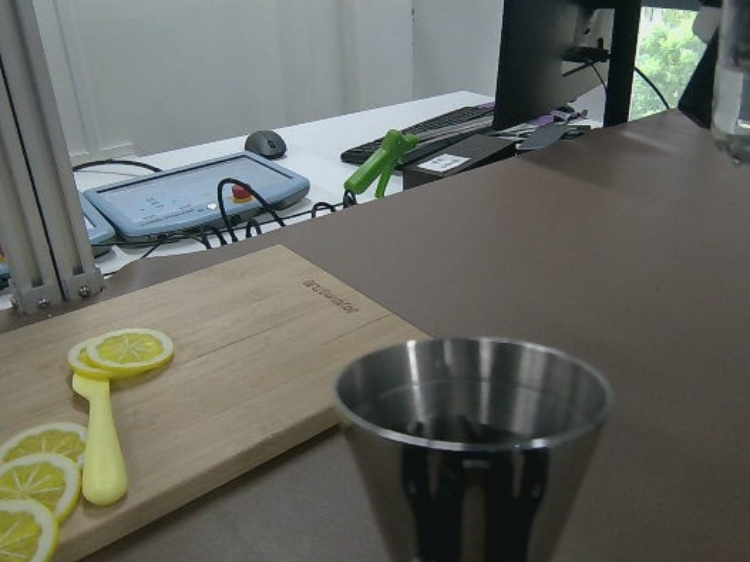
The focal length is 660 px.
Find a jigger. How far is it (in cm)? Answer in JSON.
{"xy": [471, 433], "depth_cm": 13.4}
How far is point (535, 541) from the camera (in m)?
0.10
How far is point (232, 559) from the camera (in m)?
0.34
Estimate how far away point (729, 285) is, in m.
0.61
